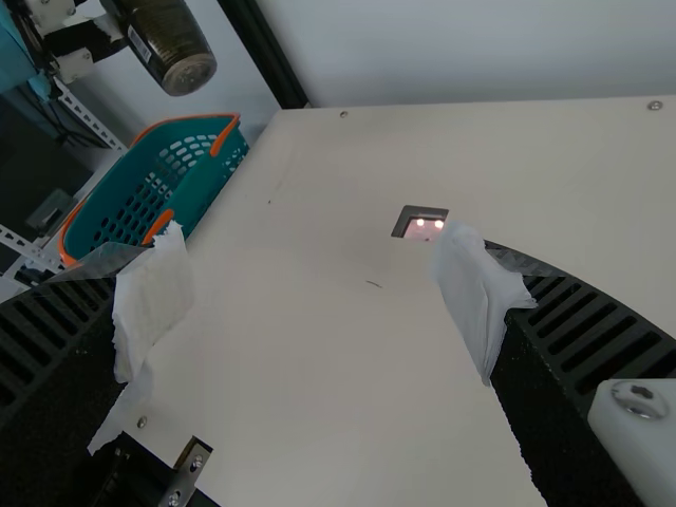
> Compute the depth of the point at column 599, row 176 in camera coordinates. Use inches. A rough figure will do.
Roughly 18 in.
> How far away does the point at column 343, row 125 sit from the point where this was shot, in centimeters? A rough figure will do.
Roughly 70 cm.
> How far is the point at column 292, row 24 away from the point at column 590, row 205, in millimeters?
Roughly 541 mm.
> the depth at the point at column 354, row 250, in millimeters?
Roughly 540 mm.
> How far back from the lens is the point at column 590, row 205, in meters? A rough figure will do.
Roughly 0.44 m.
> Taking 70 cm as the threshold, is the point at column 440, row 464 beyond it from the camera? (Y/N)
N.
